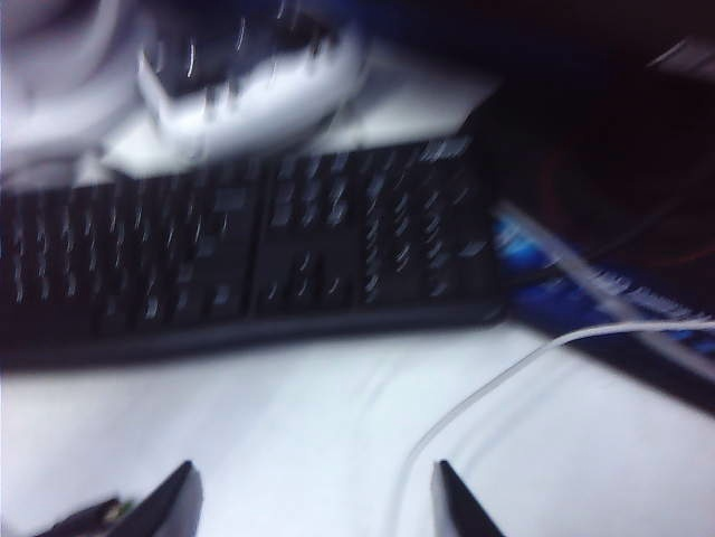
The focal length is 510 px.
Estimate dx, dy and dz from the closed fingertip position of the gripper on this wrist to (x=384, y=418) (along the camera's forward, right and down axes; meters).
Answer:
(0.189, 0.021, 0.048)

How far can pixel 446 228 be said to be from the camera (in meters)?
0.31

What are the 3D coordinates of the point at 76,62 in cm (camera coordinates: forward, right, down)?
(51.4, -29.0, -20.6)

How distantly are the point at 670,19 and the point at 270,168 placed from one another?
24.7cm

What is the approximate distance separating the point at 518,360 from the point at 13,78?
55.6cm

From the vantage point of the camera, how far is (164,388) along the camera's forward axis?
31.3 cm

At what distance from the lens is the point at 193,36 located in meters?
0.43

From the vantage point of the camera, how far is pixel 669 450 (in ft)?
0.85

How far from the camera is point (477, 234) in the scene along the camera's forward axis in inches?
11.89

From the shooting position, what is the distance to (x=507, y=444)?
269mm

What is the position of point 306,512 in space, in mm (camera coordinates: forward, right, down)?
(264, -30, 127)

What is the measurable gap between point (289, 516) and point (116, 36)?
497 millimetres

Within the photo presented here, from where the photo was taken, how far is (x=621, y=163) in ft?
1.09

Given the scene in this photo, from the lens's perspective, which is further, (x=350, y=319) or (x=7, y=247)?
(x=7, y=247)

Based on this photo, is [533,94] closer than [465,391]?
No

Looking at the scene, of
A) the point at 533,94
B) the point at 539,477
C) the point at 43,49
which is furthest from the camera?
the point at 43,49

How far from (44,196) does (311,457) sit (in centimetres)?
28.1

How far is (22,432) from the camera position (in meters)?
0.31

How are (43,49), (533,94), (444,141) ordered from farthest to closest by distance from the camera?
1. (43,49)
2. (533,94)
3. (444,141)

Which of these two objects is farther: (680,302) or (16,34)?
(16,34)

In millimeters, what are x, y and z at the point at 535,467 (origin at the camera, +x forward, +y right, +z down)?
(262, 88, 103)

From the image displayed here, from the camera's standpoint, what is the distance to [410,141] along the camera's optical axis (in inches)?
13.94

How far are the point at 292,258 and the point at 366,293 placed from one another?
55 mm

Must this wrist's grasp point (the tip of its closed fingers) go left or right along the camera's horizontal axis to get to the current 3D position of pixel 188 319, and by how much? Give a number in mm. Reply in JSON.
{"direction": "left", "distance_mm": 96}

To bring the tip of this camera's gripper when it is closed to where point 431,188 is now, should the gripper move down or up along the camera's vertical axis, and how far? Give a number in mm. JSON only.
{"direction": "up", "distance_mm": 87}

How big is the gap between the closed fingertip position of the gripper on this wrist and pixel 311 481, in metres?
0.19

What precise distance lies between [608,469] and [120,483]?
0.857 ft
